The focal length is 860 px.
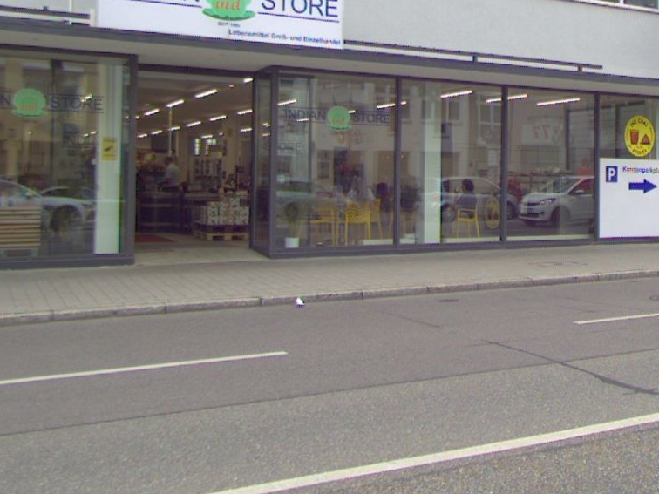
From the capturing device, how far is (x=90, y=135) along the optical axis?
13.3 m

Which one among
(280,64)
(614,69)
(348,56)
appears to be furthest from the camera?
(614,69)

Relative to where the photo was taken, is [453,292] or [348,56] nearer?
[453,292]

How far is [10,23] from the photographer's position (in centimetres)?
1122

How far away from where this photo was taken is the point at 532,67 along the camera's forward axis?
14182mm

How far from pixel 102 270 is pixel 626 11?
10.9m

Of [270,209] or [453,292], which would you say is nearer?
[453,292]

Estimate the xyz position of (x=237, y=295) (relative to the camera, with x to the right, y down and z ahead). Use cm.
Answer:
(-101, 52, 1018)

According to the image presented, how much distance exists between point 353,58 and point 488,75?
9.57 feet

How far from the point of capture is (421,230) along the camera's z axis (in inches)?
607

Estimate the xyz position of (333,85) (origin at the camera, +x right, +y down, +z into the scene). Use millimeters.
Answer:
(76, -2946, 16374)

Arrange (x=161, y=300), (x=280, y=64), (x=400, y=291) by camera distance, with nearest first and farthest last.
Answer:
(x=161, y=300)
(x=400, y=291)
(x=280, y=64)

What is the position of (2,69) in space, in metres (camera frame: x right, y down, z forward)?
(-5.39, -2.88, 15.17)

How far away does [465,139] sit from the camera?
19853mm

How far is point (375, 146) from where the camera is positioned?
2351cm

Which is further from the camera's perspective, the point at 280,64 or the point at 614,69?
the point at 614,69

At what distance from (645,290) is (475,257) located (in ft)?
11.8

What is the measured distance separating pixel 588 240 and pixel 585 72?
123 inches

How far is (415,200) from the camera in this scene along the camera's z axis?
15.5m

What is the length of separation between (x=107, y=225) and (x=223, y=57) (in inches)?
120

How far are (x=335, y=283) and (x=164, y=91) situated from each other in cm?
1170

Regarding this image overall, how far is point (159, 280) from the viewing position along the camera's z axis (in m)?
11.1

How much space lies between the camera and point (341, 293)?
10.6 meters
